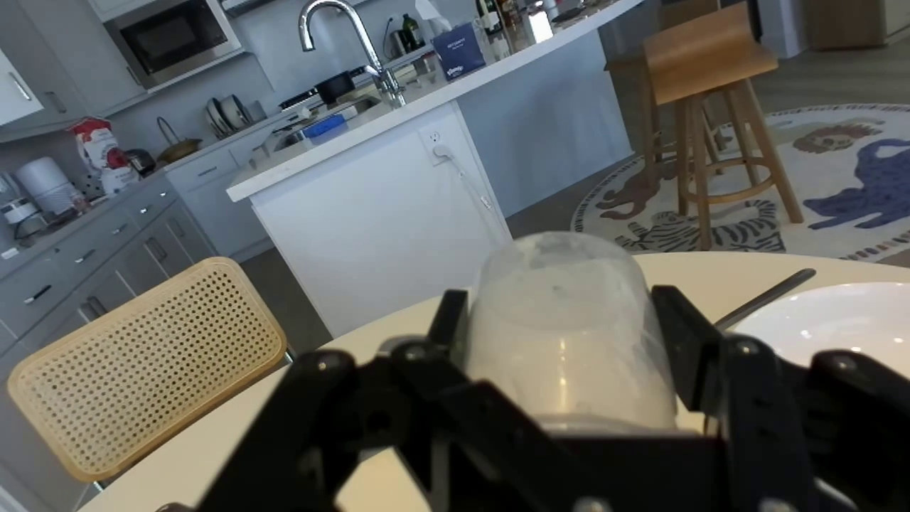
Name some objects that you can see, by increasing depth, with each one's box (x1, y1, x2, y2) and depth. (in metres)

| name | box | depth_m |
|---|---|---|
| white plate | [735, 282, 910, 377] | 0.372 |
| dark metal utensil | [714, 268, 816, 331] | 0.488 |
| rattan chair | [8, 257, 287, 485] | 1.028 |
| blue tissue box | [432, 23, 486, 81] | 1.632 |
| wooden bar stool | [644, 2, 803, 250] | 1.823 |
| round animal rug | [571, 105, 910, 262] | 2.034 |
| black pot | [316, 71, 355, 105] | 2.987 |
| red and white bag | [68, 117, 140, 195] | 3.311 |
| built-in microwave | [105, 0, 242, 89] | 3.889 |

